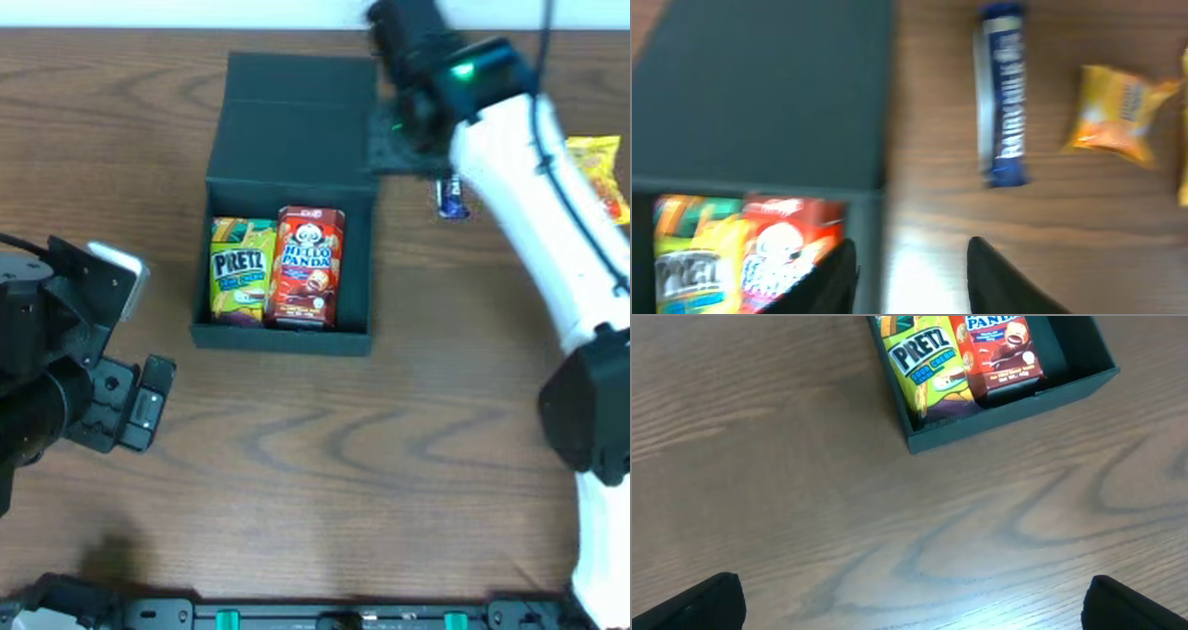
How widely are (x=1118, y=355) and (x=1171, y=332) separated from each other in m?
0.066

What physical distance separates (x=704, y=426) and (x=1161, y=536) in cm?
50.8

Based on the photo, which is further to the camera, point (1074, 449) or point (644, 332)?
point (644, 332)

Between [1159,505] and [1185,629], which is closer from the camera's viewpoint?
[1185,629]

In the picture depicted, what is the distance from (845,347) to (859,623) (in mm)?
302

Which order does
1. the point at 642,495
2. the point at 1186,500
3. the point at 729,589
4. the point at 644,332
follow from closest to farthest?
the point at 729,589
the point at 1186,500
the point at 642,495
the point at 644,332

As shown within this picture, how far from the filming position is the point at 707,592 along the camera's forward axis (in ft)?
0.266

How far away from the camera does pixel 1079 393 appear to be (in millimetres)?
370

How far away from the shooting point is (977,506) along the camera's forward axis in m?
0.393

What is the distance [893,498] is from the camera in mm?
398

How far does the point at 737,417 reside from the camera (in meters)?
0.420

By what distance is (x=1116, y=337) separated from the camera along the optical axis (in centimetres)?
41.1

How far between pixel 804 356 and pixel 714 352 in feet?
0.357

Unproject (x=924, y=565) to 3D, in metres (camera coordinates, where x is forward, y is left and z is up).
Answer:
(0.387, -0.015, -0.095)

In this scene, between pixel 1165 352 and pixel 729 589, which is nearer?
pixel 729 589

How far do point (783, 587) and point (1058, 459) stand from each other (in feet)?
1.047

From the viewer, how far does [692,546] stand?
402mm

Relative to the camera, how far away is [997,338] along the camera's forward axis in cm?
36.8

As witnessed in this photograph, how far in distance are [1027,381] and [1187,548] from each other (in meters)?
0.236

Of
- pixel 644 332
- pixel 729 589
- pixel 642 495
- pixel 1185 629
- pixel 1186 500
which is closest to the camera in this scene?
pixel 1185 629

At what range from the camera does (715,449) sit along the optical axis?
41.6 cm

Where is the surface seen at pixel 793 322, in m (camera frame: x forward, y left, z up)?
(0.434, 0.138, 0.179)

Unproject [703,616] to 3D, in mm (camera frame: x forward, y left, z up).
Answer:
(80, 44, -30)
